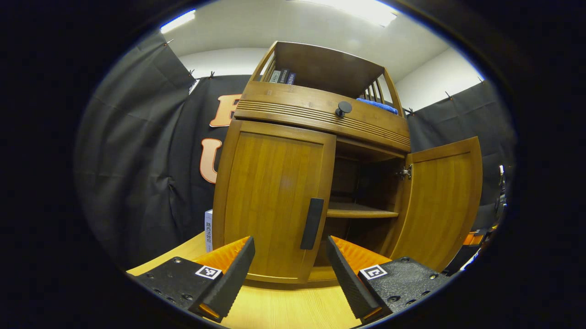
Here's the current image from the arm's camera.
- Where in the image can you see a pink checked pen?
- Can't see any pink checked pen
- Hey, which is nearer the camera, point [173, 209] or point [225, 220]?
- Point [225, 220]
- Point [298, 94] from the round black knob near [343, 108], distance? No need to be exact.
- 5 inches
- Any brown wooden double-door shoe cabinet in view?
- Yes
